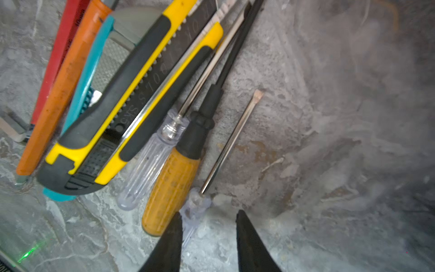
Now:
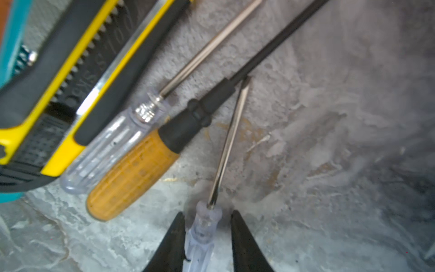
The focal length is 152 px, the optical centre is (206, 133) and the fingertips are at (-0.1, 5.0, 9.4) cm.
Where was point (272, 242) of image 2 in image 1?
[287, 260]
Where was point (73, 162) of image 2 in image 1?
[120, 178]
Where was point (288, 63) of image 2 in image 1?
[300, 94]
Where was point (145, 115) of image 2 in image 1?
[169, 133]
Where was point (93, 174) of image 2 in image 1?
[136, 191]
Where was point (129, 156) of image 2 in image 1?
[161, 174]
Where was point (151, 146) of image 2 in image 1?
[173, 160]
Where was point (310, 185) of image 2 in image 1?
[324, 207]
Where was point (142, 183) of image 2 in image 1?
[176, 193]
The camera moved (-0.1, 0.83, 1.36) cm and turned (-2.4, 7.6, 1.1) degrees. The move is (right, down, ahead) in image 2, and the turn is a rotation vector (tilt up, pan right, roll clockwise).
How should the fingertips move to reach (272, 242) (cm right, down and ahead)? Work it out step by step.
In image 1: (287, 260)
Lens distortion: small
Without the rotation = (287, 260) rotated by (2.4, -7.6, -1.1) degrees = (263, 241)
Parallax in x = 263 - 272 = -9 px, too small to triangulate
Estimated depth ≈ 9.8 cm
Right of the camera ≈ 4.3 cm
Down from the camera ≈ 6.6 cm
Offset = (right, down, depth) - fingertips = (4.3, 6.6, 9.8) - (-0.1, 5.0, 9.4) = (4.4, 1.6, 0.4) cm
Would closing now pinch that exact spot? maybe
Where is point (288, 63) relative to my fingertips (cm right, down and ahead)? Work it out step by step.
In image 1: (300, 94)
Lens distortion: small, but non-square pixels can throw off triangulation
Estimated depth ≈ 7.9 cm
Right of the camera ≈ 4.3 cm
Down from the camera ≈ -3.4 cm
Offset = (right, down, depth) - fingertips = (4.3, -3.4, 7.9) - (-0.1, 5.0, 9.4) = (4.4, -8.4, -1.5) cm
Would closing now pinch that exact spot? no
